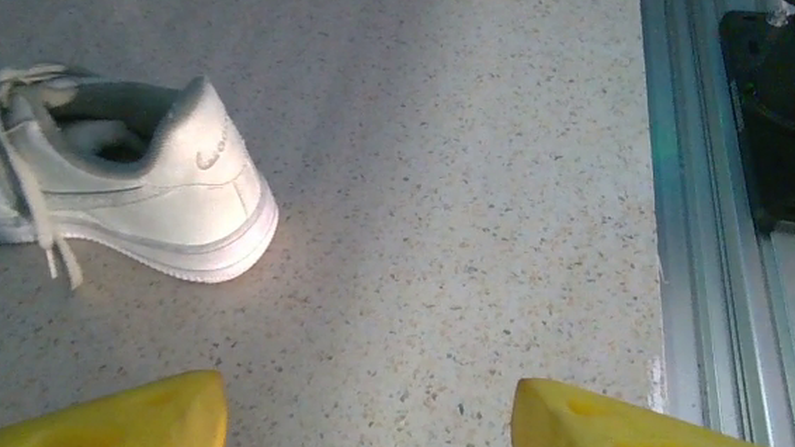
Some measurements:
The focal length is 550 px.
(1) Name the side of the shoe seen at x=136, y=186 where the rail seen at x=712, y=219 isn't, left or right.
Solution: Left
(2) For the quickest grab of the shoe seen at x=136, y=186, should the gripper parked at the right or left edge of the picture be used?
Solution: Left
